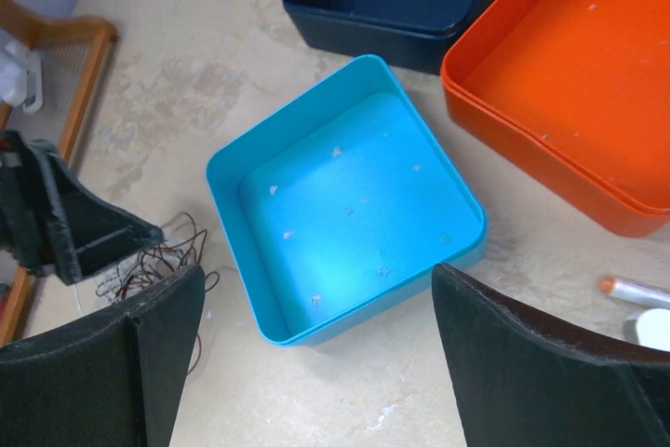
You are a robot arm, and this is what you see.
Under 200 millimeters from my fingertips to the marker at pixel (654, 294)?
no
